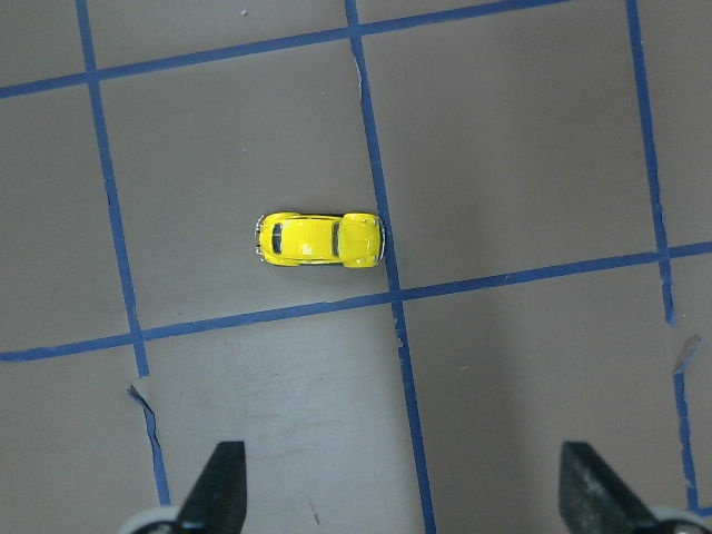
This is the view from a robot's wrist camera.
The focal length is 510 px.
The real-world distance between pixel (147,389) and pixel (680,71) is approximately 22.0 inches.
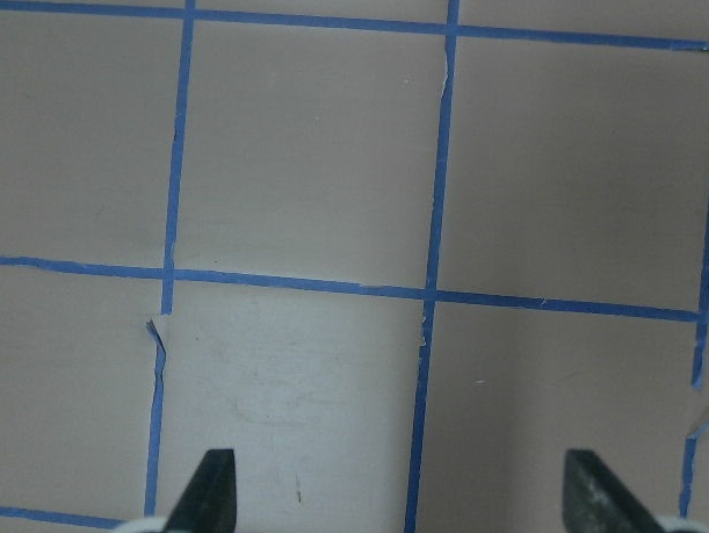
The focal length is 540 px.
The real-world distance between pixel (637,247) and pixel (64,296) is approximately 20.6 inches.
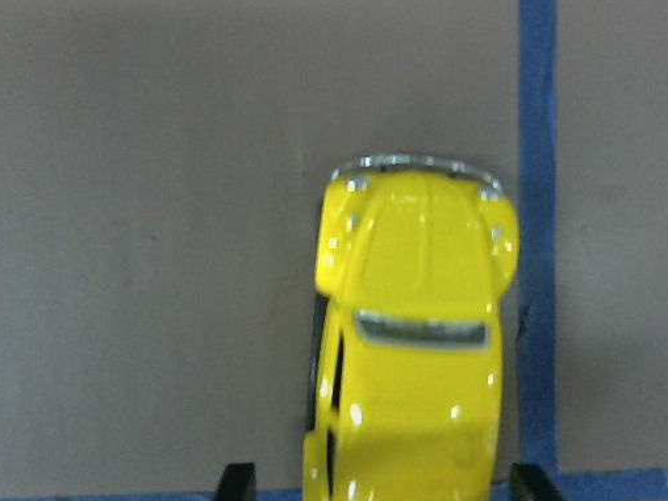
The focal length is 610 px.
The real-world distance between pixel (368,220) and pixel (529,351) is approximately 2.6 inches.
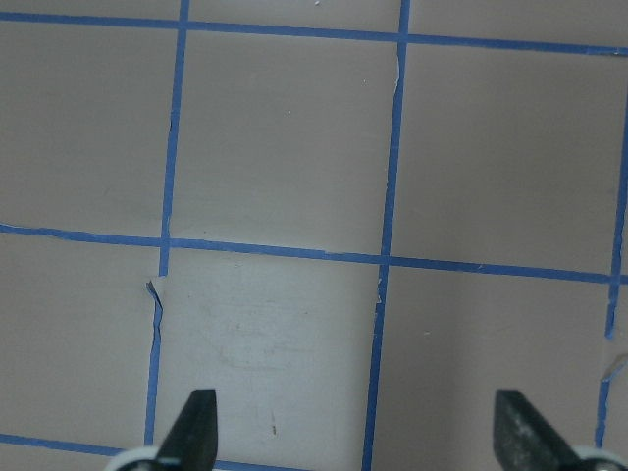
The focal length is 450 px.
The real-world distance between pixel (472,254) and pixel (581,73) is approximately 8.8 inches.
